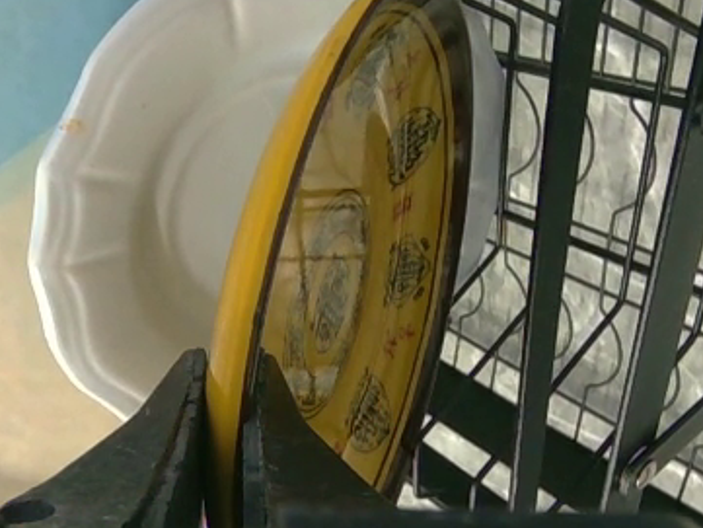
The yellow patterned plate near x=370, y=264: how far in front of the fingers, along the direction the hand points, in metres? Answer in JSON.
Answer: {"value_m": 0.050}
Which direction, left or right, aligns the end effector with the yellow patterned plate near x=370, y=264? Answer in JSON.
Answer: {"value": "right"}
